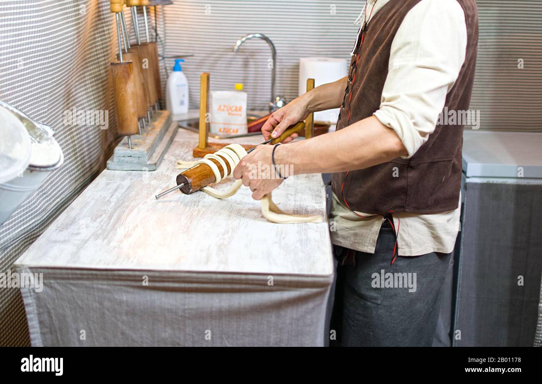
In terms of depth, which comes first from the camera: the wooden stand @ <206, 117> or the gray trousers?
the gray trousers
How far away from the viewer does the wooden rolling pin @ <206, 173> sit (feet)?
7.2 feet
The paper towel roll — depth (feet)?
9.4 feet
How far does the dough wrapped around rolling pin @ <233, 161> lie from the point of view of this shot (feet)?
7.3 feet
Distance from camera to the surface at <0, 329>: does it exceed 3 feet? (yes/no)
yes
Could you estimate how far the surface at <444, 71> is from the camera (feet)?
5.7 feet
